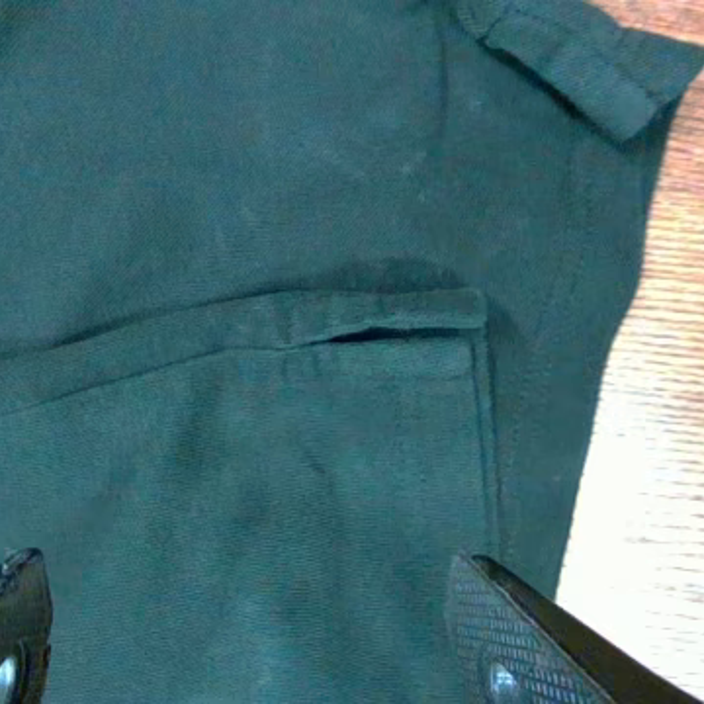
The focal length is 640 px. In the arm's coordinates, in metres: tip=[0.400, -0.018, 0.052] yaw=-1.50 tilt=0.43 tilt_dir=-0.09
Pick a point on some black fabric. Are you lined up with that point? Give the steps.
Black fabric: pixel (141, 280)
Spot straight below the gripper: (246, 489)
Gap right in the picture: about -0.026 m
Gap up in the picture: about 0.052 m
Picture right, in the arm's axes = (cos(yaw), sin(yaw)) = (cos(-1.50), sin(-1.50)) = (0.071, -0.997)
Picture up, in the arm's axes = (-sin(yaw), cos(yaw)) = (0.997, 0.071)
Move = gap right * picture right + gap up * picture up = -0.026 * (0.071, -0.997) + 0.052 * (0.997, 0.071) = (0.050, 0.030) m
Target = tip + move = (0.400, -0.018) + (0.050, 0.030) = (0.450, 0.012) m
Distance to move = sqrt(0.050^2 + 0.030^2) = 0.058 m
Lined up (within 0.02 m)? 0.058 >= 0.02, so no
